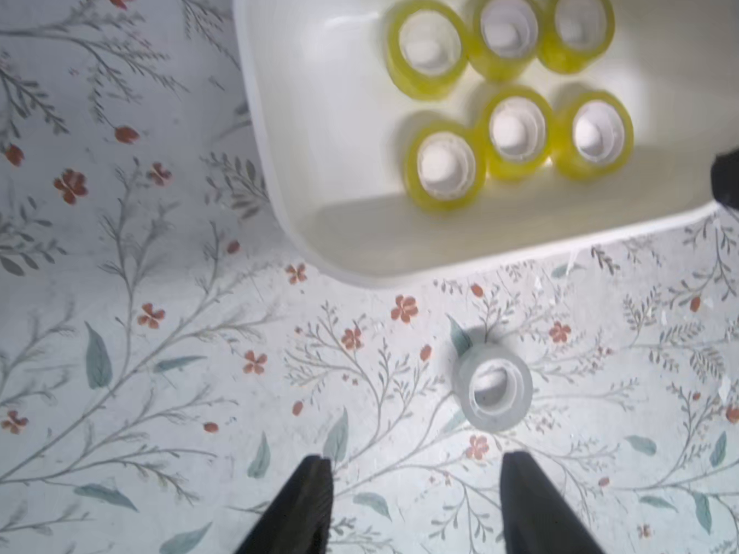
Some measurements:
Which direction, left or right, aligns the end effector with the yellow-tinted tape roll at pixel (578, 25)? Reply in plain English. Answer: From what I can see, right.
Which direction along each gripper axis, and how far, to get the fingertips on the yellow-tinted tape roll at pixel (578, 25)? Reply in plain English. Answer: It's 105 millimeters to the right, 108 millimeters up and 207 millimeters forward.
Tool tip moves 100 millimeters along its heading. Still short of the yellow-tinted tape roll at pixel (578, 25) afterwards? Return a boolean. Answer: true
